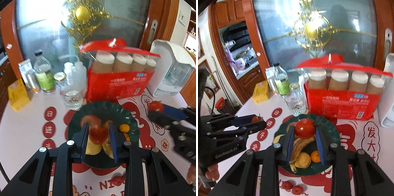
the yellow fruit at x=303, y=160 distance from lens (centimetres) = 21
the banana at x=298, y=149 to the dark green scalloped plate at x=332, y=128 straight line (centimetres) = 15
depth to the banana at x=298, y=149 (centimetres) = 23
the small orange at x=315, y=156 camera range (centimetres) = 23
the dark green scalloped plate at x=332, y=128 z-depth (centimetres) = 30
